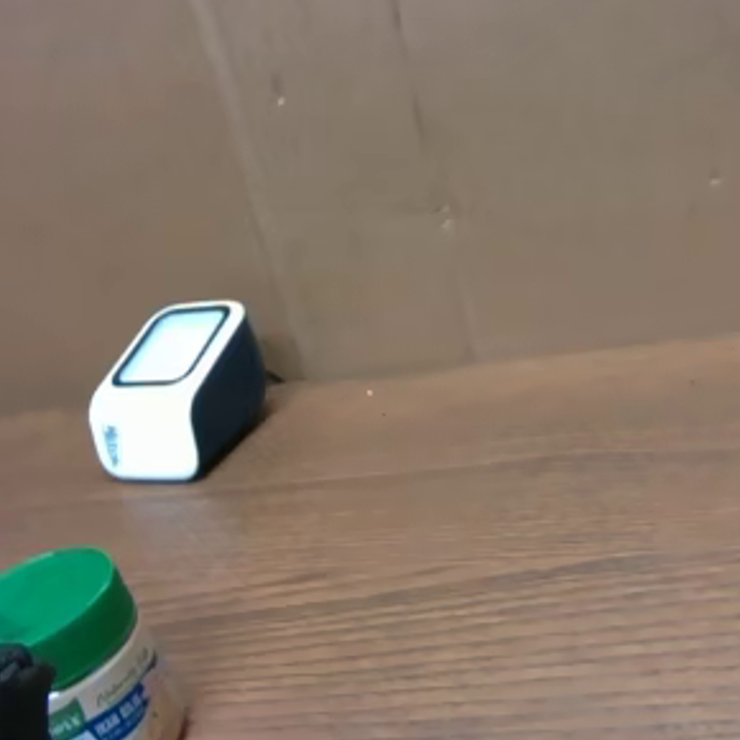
To set a cup down as far from the jar at (57, 606) as possible, which side of the image should it go on, left or right?
Answer: right
Would a camera move just long enough to touch the jar at (57, 606) be too short to touch the white barcode scanner at (174, 407)?
Answer: yes
Which half of the picture would contain the white barcode scanner at (174, 407), left or right, after a flip that keeps the top and bottom edges where they are?
Answer: right
Is the jar at (57, 606) farther from the right or left edge of the photo?
Answer: right
Sharing only one half of the picture, right or left, which half would mostly show the white barcode scanner at (174, 407)?
Answer: left
Scanning the photo from top to bottom, do you reach the white barcode scanner at (174, 407) after the jar at (57, 606)?
Answer: no
